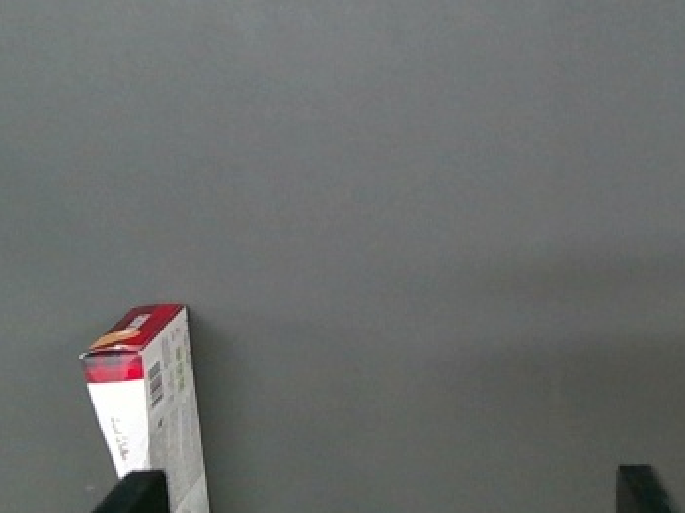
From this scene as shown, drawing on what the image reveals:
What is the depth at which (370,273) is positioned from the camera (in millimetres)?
588

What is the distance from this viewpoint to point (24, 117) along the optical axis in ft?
1.953

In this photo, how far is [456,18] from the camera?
1.757ft

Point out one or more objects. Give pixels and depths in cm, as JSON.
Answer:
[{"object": "red cookie box", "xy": [154, 437], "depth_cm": 54.7}]

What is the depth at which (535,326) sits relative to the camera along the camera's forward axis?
58.0cm

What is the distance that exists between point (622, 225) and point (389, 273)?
7.07 inches

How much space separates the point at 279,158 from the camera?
0.577 metres

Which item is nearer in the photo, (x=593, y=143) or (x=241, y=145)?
(x=593, y=143)

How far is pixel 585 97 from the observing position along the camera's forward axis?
0.535 m

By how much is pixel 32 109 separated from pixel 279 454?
1.062ft

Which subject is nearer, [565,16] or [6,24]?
[565,16]

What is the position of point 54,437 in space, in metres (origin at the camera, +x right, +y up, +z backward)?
(-0.228, -0.144, -0.654)

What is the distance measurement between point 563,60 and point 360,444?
337 mm

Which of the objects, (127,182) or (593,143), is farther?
(127,182)

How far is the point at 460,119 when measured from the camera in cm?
55.1

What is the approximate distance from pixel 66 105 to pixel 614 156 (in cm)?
40.6

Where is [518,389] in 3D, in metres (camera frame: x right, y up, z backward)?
(0.138, -0.105, -0.593)

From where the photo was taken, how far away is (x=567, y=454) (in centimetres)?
60.0
